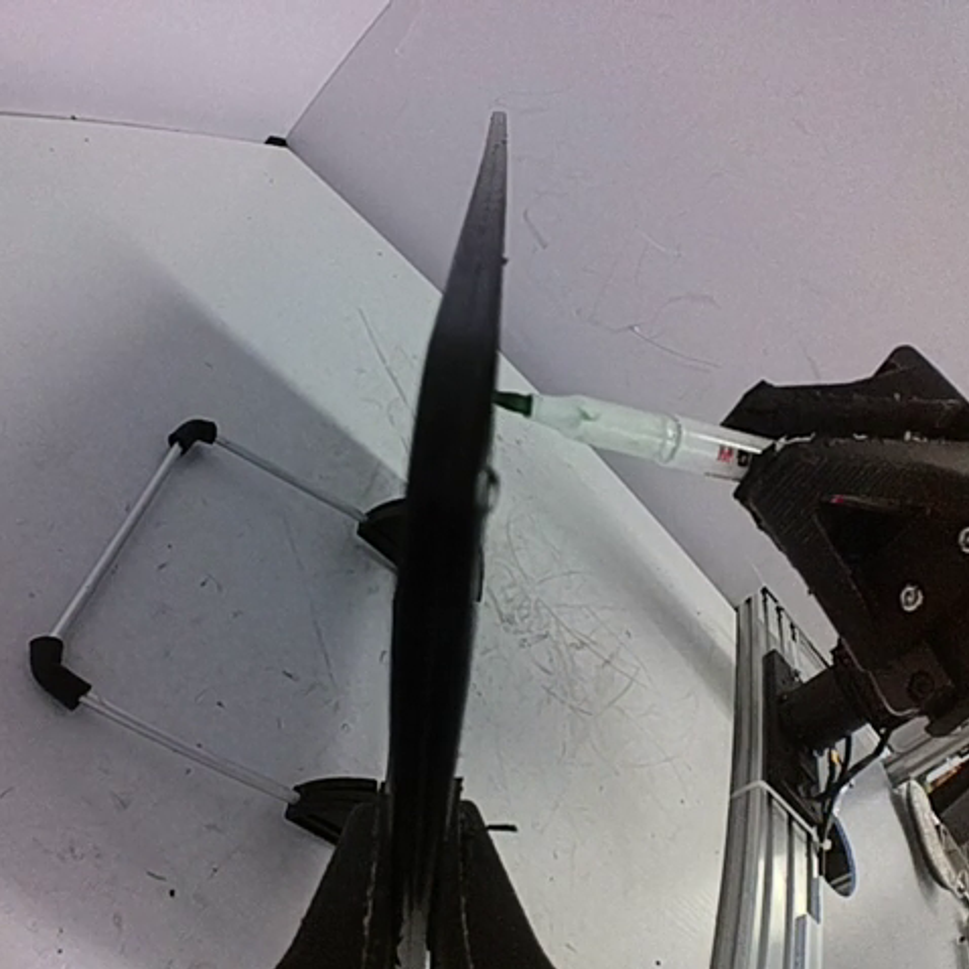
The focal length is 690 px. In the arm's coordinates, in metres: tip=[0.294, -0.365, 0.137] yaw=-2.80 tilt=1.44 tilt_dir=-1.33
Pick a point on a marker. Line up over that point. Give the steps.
Marker: at (678, 444)
Where the gripper would land: (138, 955)
Error right in the image ≈ 0.020 m
Error up in the image ≈ 0.057 m
Image right, in the arm's axes = (cos(yaw), sin(yaw)) = (cos(-2.80), sin(-2.80)) = (-0.942, -0.335)
Image up, in the arm's axes = (-sin(yaw), cos(yaw)) = (0.335, -0.942)
Move = error right · image right + error up · image up = 0.020 · (-0.942, -0.335) + 0.057 · (0.335, -0.942) = (0.000, -0.060) m
Target = tip + move = (0.294, -0.365) + (0.000, -0.060) = (0.294, -0.425) m
Length of the move = √(0.000² + (-0.060)²) = 0.060 m
Lined up before moving (within 0.02 m)? 0.060 ≥ 0.02, so no
